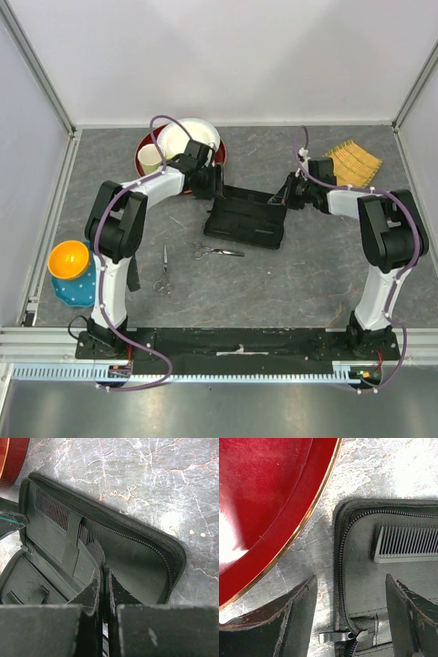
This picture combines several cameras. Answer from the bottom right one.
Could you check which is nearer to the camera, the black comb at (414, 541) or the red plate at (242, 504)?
The red plate
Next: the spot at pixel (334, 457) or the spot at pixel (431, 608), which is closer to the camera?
The spot at pixel (431, 608)
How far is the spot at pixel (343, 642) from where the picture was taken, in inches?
About 6.7 inches
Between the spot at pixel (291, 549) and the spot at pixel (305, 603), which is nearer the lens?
The spot at pixel (305, 603)
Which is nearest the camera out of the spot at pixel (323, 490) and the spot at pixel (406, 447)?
The spot at pixel (323, 490)
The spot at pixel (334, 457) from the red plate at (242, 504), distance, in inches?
About 2.3 inches
